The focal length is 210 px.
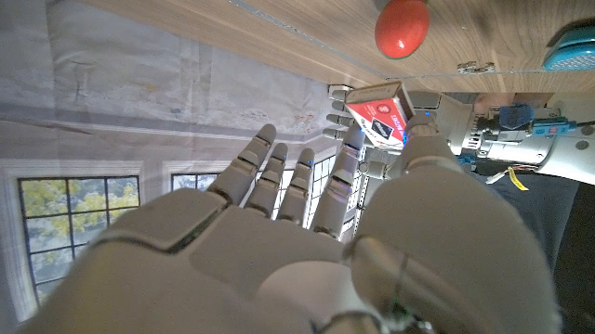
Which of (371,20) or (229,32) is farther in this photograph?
(229,32)

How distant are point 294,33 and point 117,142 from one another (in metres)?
0.411

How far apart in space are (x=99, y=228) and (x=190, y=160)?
0.729 ft

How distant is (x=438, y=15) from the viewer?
25.9 centimetres

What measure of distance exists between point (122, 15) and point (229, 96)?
9.34 inches

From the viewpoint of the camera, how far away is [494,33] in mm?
285

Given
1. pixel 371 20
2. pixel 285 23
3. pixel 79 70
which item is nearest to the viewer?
pixel 371 20

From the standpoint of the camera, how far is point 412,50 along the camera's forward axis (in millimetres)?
239

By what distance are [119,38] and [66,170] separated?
0.255 m

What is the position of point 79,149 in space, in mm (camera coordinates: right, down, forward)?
(-425, -43, 396)

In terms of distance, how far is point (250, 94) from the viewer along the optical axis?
0.603 meters

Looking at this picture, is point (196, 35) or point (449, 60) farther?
point (196, 35)

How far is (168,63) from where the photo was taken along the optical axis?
46.3cm

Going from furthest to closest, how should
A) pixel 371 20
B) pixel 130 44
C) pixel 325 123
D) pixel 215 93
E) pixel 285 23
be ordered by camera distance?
pixel 325 123, pixel 215 93, pixel 130 44, pixel 285 23, pixel 371 20

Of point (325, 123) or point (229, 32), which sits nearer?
point (229, 32)

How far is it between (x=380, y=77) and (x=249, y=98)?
1.266ft

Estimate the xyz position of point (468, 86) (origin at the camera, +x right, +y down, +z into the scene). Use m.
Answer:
(0.450, -0.218, 0.557)

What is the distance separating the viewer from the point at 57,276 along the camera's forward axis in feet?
1.396

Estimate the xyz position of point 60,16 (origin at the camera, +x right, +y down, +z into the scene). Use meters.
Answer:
(-0.412, -0.251, 0.355)

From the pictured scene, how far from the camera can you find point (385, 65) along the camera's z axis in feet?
1.586

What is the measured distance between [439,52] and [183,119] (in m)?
0.552

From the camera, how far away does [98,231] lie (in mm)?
444

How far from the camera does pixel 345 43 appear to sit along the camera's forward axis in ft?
1.272
